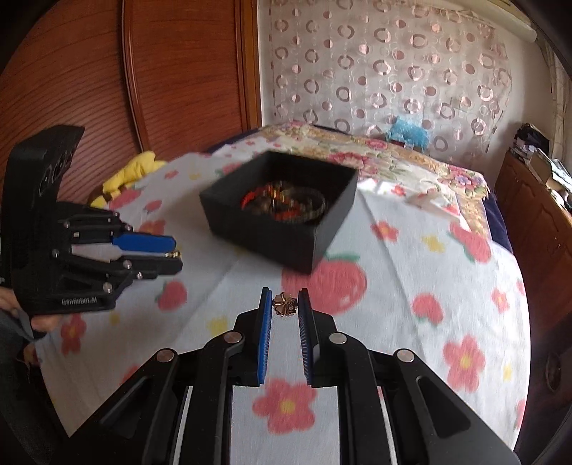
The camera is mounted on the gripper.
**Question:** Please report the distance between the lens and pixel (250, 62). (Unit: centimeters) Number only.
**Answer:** 159.3

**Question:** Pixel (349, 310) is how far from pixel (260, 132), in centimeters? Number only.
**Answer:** 123.3

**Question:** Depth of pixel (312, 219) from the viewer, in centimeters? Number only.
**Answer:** 20.4

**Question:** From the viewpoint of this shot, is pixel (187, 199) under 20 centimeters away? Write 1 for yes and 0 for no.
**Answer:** 0

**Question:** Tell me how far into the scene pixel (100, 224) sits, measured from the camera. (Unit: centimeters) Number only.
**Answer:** 14.4

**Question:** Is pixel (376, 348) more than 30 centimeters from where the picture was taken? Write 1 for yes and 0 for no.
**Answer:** 0

